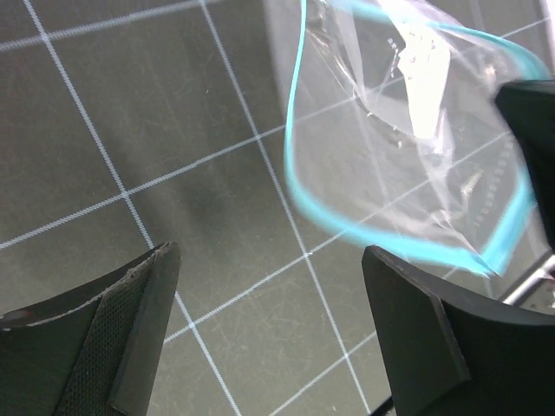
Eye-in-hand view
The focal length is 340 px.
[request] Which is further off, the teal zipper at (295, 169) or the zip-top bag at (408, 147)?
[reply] The zip-top bag.
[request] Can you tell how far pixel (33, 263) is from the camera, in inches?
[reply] ~8.3 in.
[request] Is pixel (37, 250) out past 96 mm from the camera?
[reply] Yes.
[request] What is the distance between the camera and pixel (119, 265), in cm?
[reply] ~23.3 cm.
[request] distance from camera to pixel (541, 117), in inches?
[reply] ~5.4 in.
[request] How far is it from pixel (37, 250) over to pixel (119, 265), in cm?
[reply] ~4.9 cm.
